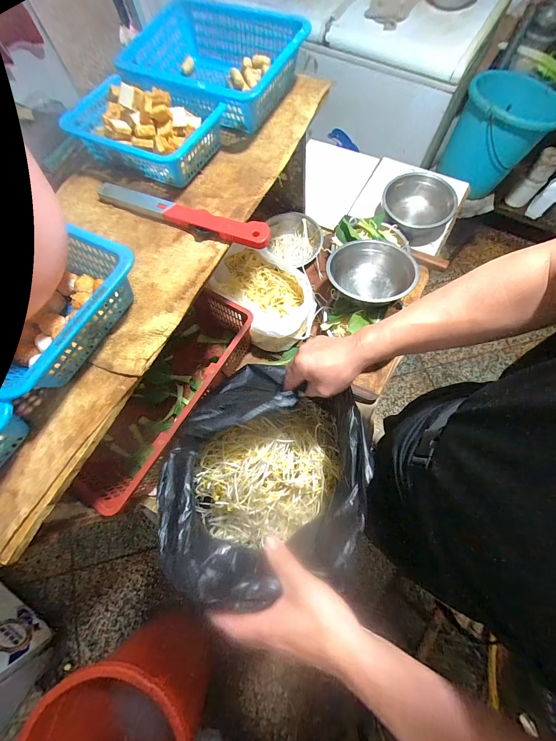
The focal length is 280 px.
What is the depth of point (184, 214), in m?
0.414
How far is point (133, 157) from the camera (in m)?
0.430
